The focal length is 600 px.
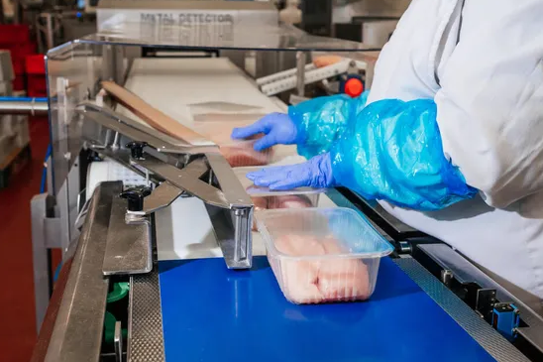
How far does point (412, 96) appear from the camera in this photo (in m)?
1.13

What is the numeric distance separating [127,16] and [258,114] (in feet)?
3.76

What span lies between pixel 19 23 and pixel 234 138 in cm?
802

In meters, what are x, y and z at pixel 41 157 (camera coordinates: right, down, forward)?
(-2.08, -0.21, 5.38)

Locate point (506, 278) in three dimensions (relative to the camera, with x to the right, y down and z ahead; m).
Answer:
(0.44, 0.18, 1.10)

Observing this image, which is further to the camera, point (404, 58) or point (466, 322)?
point (404, 58)

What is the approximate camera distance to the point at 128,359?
2.34 ft

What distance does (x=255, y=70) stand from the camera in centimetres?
307

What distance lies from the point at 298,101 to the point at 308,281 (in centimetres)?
160

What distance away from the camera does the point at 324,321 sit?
0.83m

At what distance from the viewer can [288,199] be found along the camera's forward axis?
1.21 metres

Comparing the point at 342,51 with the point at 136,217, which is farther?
the point at 342,51

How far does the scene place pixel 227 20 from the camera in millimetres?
2833

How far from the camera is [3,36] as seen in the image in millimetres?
6319

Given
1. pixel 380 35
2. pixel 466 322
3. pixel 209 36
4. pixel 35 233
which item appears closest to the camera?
pixel 466 322

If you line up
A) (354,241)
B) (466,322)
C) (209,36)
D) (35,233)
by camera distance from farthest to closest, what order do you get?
1. (209,36)
2. (35,233)
3. (354,241)
4. (466,322)

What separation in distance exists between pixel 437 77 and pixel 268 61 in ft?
6.37

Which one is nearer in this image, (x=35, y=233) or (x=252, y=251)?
(x=252, y=251)

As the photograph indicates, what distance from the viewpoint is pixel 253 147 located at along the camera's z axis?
1541 millimetres

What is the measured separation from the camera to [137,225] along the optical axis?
1.00 meters

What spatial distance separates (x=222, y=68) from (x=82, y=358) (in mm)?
2488

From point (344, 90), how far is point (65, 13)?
6.50 metres

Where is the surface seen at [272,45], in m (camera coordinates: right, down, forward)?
(0.00, -0.43, 1.88)
